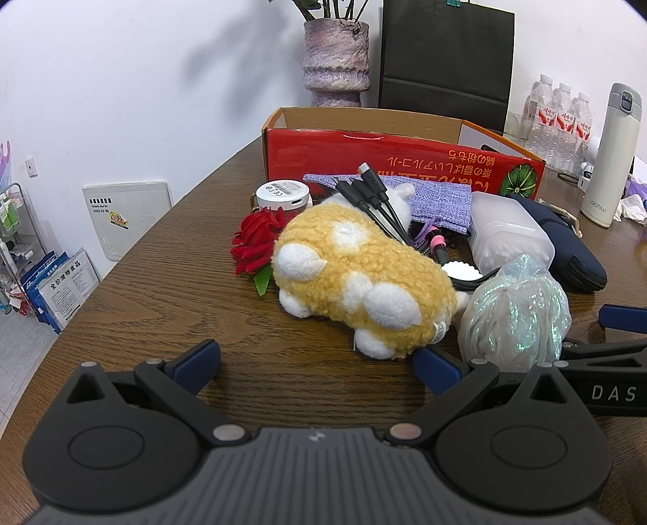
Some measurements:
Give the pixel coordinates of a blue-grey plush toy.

blue-grey plush toy not visible

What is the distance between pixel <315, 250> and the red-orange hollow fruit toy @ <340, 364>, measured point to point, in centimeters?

no red-orange hollow fruit toy in view

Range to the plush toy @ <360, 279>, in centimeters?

13.1

